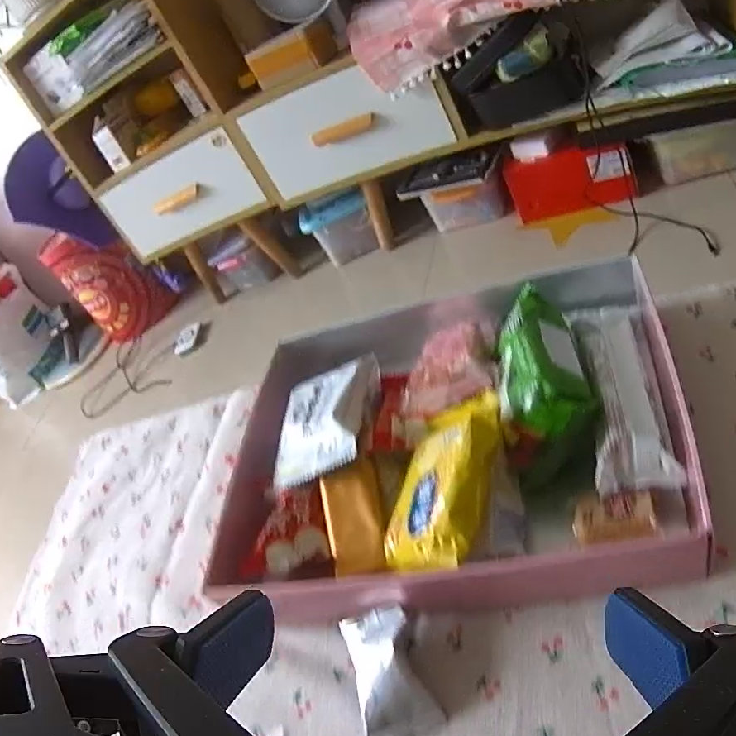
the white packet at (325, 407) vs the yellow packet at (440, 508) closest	The yellow packet
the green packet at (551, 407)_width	4.3 cm
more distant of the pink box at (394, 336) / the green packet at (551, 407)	The pink box
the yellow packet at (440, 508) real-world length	8.7 cm
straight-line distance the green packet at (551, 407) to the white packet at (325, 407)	13.1 cm
